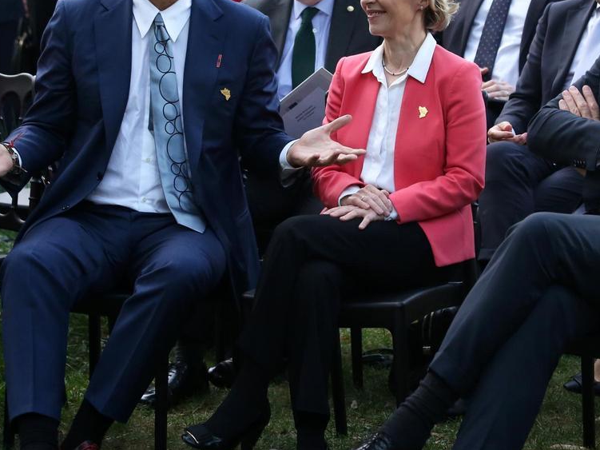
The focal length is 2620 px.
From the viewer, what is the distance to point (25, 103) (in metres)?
10.4

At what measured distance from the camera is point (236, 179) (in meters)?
9.01

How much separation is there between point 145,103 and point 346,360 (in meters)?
2.55

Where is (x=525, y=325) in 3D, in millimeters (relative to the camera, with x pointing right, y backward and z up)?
(635, -7379, -284)

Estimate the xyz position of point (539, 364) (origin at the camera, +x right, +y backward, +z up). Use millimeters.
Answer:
(668, -7300, -390)

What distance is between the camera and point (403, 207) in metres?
8.40

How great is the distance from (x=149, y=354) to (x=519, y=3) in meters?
4.19

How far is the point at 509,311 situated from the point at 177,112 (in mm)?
1888

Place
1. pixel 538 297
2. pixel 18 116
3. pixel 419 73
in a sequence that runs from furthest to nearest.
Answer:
pixel 18 116, pixel 419 73, pixel 538 297

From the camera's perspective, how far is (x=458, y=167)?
8583mm

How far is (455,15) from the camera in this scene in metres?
12.0

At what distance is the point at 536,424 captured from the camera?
30.4 ft

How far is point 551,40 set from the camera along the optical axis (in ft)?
34.8

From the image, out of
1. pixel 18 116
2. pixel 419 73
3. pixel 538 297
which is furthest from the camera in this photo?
pixel 18 116

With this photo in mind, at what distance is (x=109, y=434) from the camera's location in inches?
364

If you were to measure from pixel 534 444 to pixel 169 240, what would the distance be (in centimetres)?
143

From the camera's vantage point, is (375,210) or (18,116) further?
(18,116)

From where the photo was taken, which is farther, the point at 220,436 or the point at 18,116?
the point at 18,116

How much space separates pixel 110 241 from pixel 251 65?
888 millimetres

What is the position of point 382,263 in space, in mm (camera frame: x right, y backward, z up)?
(259, -8263, -121)

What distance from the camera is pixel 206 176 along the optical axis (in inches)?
345

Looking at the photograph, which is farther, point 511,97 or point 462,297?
point 511,97

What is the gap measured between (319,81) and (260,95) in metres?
0.64
